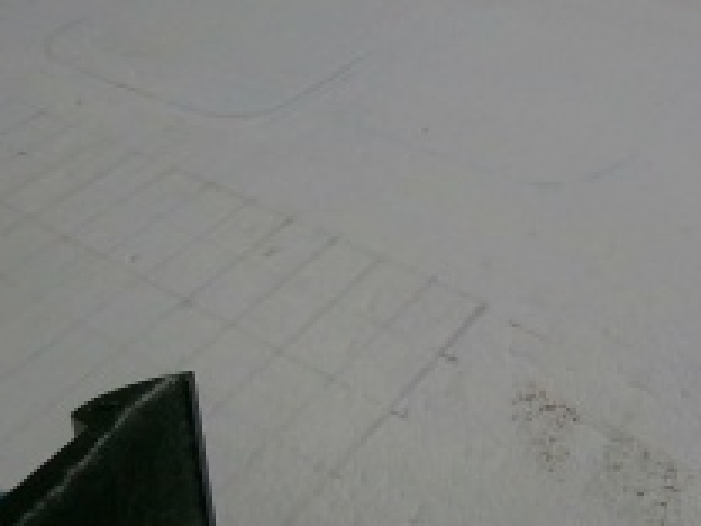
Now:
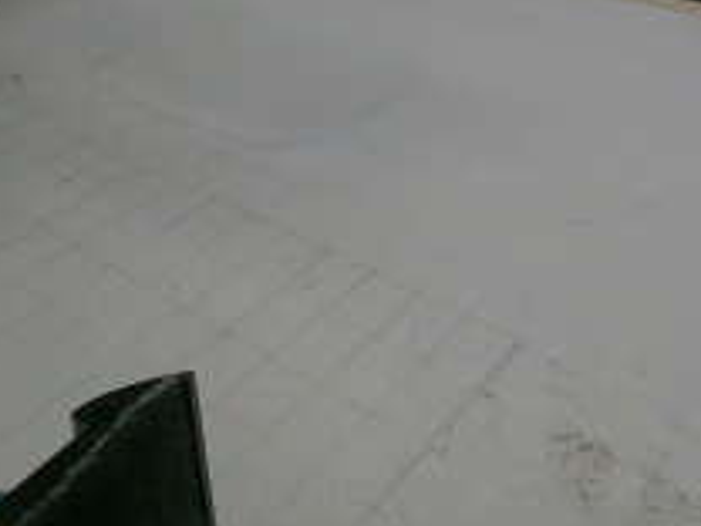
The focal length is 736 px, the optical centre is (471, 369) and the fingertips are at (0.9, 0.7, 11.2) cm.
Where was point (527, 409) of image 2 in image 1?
[490, 371]
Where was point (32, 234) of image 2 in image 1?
out of view
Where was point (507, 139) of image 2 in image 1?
[473, 105]
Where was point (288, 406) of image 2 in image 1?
[247, 373]
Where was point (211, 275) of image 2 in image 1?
[171, 245]
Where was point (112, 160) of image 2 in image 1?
[70, 132]
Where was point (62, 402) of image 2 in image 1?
[19, 377]
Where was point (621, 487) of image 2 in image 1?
[584, 445]
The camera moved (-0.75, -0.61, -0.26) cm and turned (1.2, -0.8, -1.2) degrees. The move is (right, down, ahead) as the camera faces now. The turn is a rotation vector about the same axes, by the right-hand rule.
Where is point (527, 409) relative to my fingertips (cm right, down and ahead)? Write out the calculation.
Match in image 1: (490, 371)
Lens distortion: small
Corrected for the turn = (490, 371) rotated by (-1.2, 0.8, 1.2) degrees = (500, 387)
Disparity in x = 500 - 527 = -27 px
Pixels from centre = 500 - 471 = 29 px
Depth = (focal length * move right - pixels from centre * move ahead) / disparity = (736 * (-0.75) - 29 * (-0.26)) / (-27) = (-552 - (-7.54)) / (-27) = -544.46 / (-27) = 20.2 cm
Right of the camera = (x - centre x) * depth / focal length = (527 - 471) * 20.2 / 736 = 1.5 cm
Down from the camera = (y - centre y) * depth / focal length = (409 - 369) * 20.2 / 736 = 1.1 cm
From the fingertips = (right, down, depth) - fingertips = (1.5, 1.1, 20.2) - (0.9, 0.7, 11.2) = (0.6, 0.4, 9.0) cm
Is that point where the fingertips would close? no
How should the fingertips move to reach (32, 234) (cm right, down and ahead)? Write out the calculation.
Match in image 1: out of view, so can't triangulate
Depth by eye: about 26.1 cm
Right of the camera: about -15.7 cm
Down from the camera: about -4.9 cm
From the fingertips = (right, down, depth) - fingertips = (-15.7, -4.9, 26.1) - (0.9, 0.7, 11.2) = (-16.6, -5.6, 14.9) cm
Is that point where the fingertips would close? no
